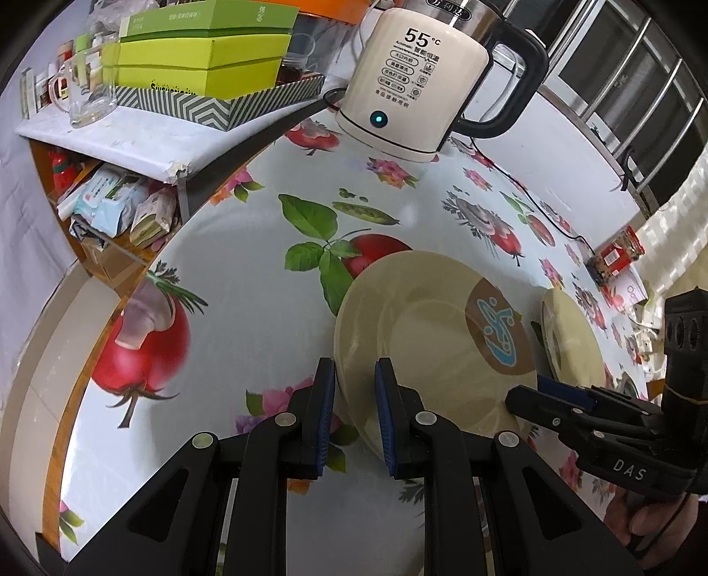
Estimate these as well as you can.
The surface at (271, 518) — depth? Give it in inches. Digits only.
1.7
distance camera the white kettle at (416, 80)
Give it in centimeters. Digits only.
20.8
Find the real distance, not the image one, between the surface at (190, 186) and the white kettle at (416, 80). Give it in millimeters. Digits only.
255
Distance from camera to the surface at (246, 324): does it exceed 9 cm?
yes
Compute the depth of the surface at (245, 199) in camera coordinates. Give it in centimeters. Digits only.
17.5
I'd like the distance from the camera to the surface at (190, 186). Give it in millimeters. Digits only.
223
